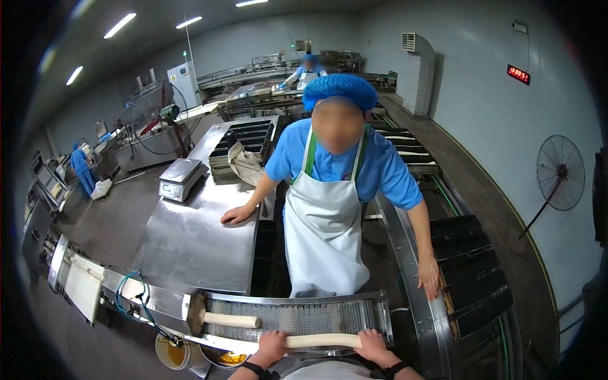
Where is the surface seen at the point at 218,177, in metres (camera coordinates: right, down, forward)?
(-0.635, -0.137, 1.221)

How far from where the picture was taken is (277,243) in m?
1.207

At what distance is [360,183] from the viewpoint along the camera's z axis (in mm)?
718

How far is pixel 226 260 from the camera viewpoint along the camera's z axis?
775 mm

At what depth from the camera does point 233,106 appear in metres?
2.774

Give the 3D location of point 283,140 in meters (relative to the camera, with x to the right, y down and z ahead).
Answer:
(-0.106, -0.218, 0.722)

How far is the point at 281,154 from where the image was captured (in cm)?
75.1

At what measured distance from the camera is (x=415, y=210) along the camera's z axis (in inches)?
26.37

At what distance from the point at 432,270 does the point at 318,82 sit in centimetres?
72.6

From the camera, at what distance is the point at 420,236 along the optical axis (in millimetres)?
649

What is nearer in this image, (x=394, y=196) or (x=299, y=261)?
(x=394, y=196)

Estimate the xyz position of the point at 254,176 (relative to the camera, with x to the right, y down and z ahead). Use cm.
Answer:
(-33.9, -12.9, 111.8)

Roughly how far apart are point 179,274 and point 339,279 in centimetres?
76.0

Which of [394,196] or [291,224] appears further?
[291,224]

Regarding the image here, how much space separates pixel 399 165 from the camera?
0.660 meters

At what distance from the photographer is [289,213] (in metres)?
0.949

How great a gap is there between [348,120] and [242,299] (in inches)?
28.80

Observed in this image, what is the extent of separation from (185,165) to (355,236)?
1.140m

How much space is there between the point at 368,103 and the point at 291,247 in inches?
27.55

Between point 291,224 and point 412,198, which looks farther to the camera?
point 291,224

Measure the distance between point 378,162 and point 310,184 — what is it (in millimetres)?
263
